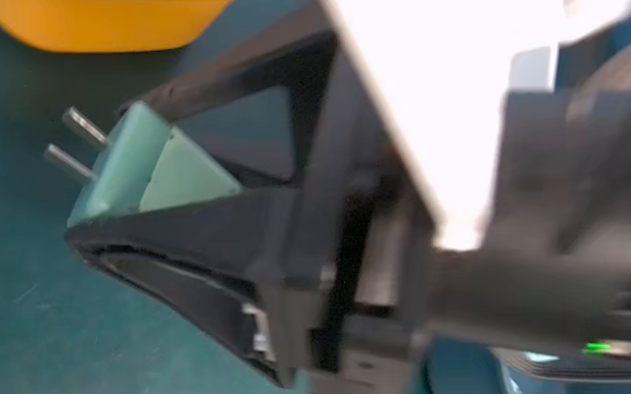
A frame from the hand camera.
[request] Check: the spot at (128, 357) nearer than 0.3 metres to camera? Reply YES or NO.
[reply] YES
[request] Estimate the true distance between the spot at (11, 68) and the spot at (128, 357).
[reply] 0.149 metres
[request] Estimate, in the real 3D scene, the distance from the spot at (153, 5) to the spot at (97, 295).
[reply] 0.130 metres
[request] Please tell me the depth of the spot at (47, 258) as seen from the camera.
[reply] 0.223 metres
[request] How much is the distance from the spot at (395, 315) to the spot at (47, 258)?
[reply] 0.184 metres
[request] Camera-wise, the spot at (97, 295) or the spot at (395, 315), which is closer?
[reply] the spot at (395, 315)
[request] camera to the spot at (626, 317) distance pls
[reply] 0.121 metres
[request] I'd like the distance from the camera to the spot at (11, 68).
[reply] 0.239 metres
